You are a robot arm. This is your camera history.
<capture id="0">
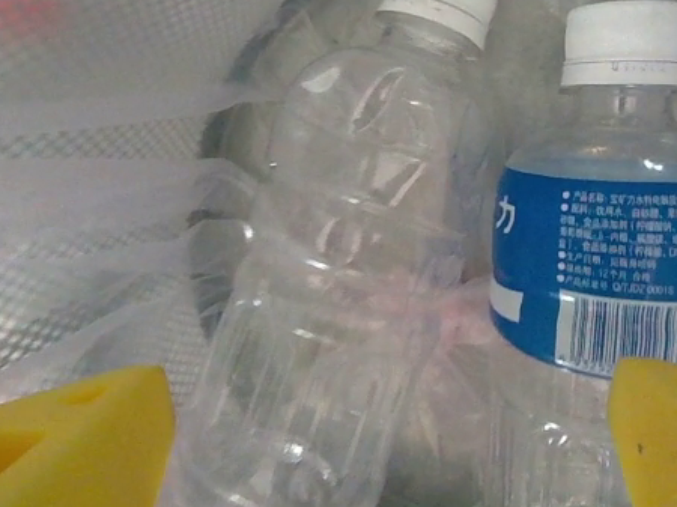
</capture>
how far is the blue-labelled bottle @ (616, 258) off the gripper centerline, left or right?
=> 5.2 centimetres right, roughly.
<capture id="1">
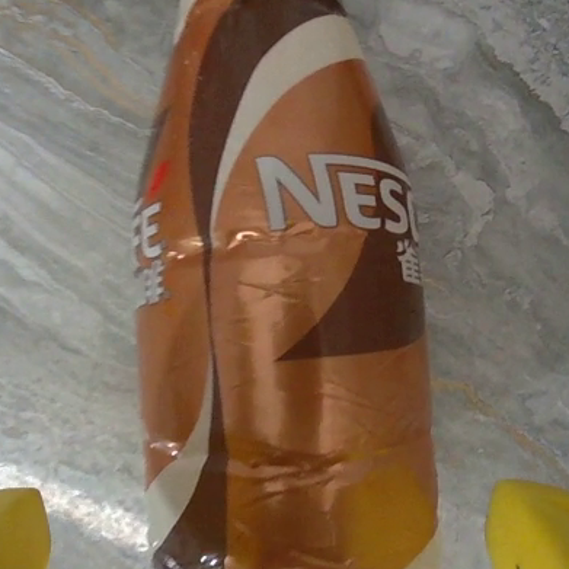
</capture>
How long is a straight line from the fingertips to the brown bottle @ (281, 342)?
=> The fingertips are 2.9 centimetres from the brown bottle @ (281, 342).
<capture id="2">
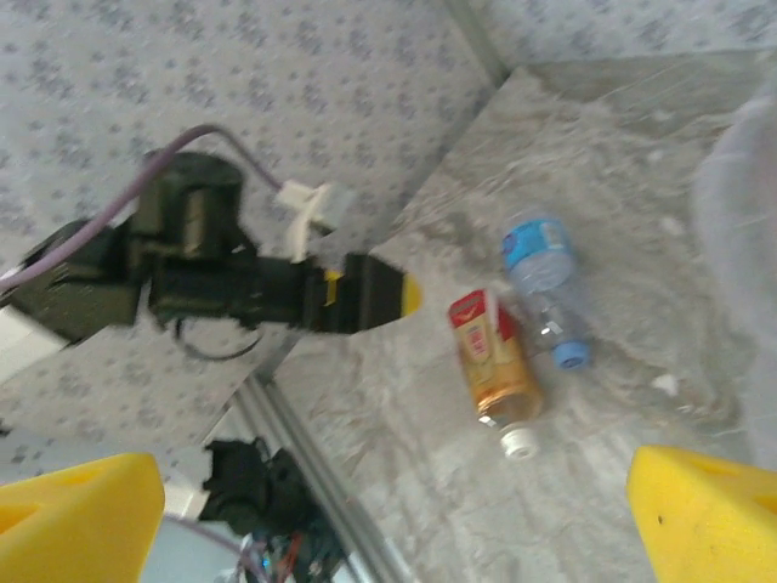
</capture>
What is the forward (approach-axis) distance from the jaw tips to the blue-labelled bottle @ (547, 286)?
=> That'd be 39.3 centimetres.
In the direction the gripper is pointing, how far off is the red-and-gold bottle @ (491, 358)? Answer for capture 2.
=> Approximately 32.6 centimetres.
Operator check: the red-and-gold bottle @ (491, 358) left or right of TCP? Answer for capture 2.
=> My answer: right.
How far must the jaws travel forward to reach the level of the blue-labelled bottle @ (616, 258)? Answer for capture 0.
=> That'd be 4.2 centimetres.
